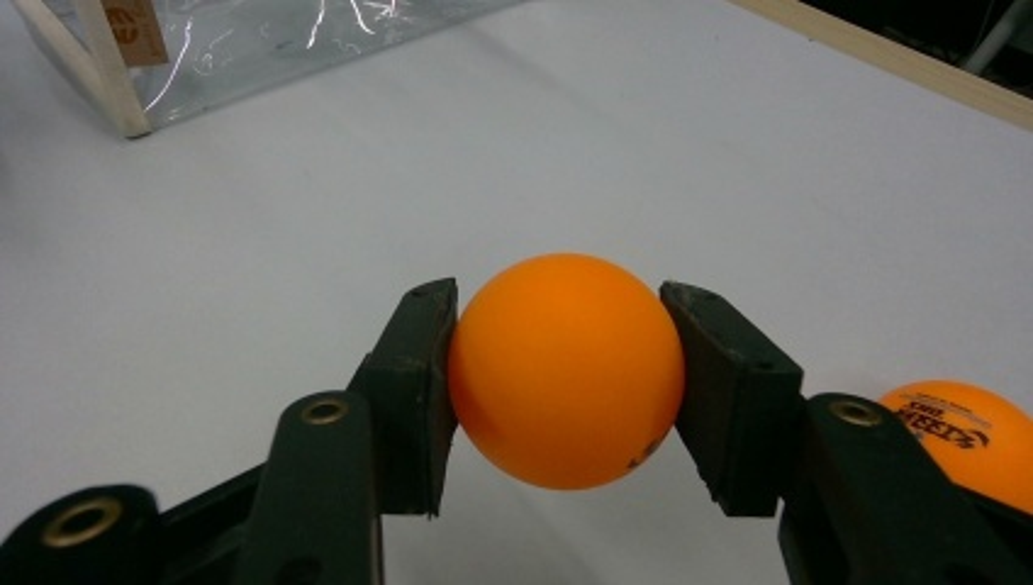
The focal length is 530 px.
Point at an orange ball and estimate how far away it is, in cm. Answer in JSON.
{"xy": [564, 352], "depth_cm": 7.2}
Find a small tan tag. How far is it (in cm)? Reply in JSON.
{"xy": [144, 28], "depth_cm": 22.1}
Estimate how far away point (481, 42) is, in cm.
29.9
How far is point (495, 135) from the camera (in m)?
0.246
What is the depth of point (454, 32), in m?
0.304
